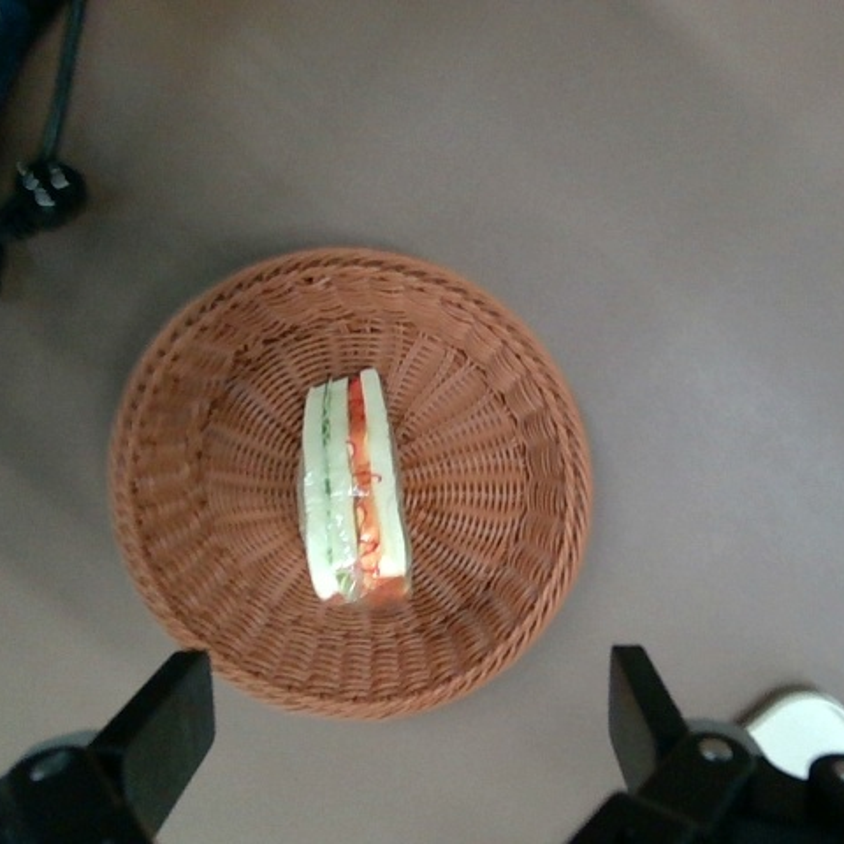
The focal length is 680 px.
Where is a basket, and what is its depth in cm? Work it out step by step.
Location: (491, 447)
Edge pixels: (111, 484), (589, 484)
Span in pixels = 589 − 111 = 478 px
Actual span ≈ 28.6 cm
Distance from the camera = focal length × actual span / span in pixels = 680 × 28.6 / 478 = 40.7 cm
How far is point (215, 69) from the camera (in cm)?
42.7
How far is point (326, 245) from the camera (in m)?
0.442
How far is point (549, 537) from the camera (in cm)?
43.6
